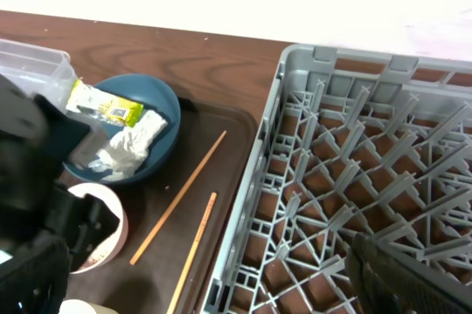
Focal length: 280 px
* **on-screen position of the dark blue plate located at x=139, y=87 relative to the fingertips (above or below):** Above
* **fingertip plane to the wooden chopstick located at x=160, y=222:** 25 cm
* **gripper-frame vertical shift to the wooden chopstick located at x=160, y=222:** Down by 18 cm
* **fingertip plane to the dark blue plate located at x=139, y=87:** 42 cm
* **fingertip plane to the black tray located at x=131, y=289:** 19 cm
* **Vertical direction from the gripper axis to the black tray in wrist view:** Down
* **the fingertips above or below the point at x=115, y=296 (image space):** Above
